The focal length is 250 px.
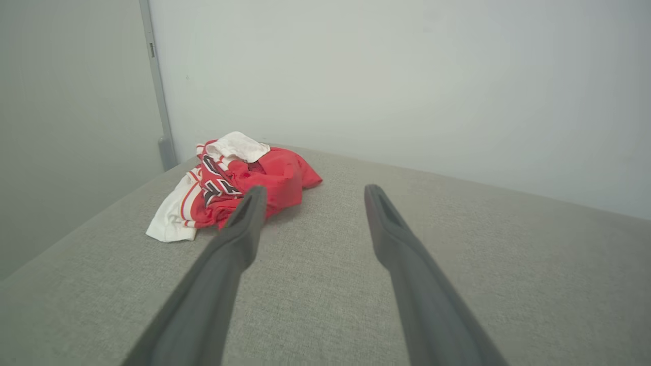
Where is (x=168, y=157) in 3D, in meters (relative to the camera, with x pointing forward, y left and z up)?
(0.843, 0.528, 0.062)

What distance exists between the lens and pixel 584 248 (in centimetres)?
30.9

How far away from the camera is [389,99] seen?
1.982 ft

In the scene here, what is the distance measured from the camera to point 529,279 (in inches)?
10.11

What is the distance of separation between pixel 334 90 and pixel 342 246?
18.13 inches

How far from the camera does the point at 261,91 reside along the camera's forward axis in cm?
68.2

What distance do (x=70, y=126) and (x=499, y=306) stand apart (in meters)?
0.852

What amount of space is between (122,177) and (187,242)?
2.031 feet

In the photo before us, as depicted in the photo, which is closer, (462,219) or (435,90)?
(462,219)

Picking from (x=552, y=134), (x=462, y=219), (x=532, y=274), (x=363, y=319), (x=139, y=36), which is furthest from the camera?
(x=139, y=36)

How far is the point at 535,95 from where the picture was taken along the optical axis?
0.519 metres

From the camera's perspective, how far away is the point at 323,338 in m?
0.198

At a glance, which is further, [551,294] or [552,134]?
[552,134]

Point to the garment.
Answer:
(244, 186)

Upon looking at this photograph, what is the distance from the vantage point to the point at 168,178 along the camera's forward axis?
1.315 feet

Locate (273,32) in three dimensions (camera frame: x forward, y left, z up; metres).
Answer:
(0.607, 0.120, 0.355)

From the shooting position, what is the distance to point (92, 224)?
0.296 m

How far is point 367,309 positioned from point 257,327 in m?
0.096
